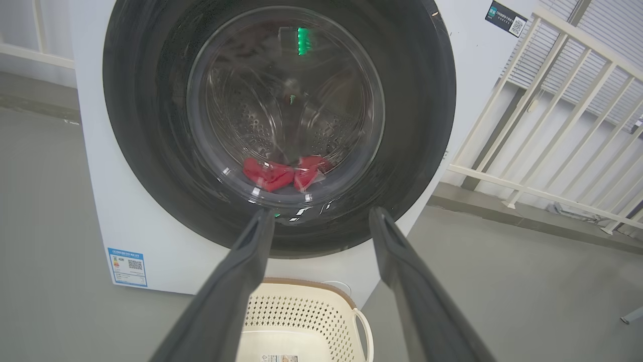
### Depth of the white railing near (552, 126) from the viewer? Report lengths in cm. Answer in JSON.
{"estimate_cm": 132.0}

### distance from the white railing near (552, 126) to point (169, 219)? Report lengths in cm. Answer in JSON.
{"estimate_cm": 184.3}

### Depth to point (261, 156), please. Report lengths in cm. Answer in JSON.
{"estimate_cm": 47.6}

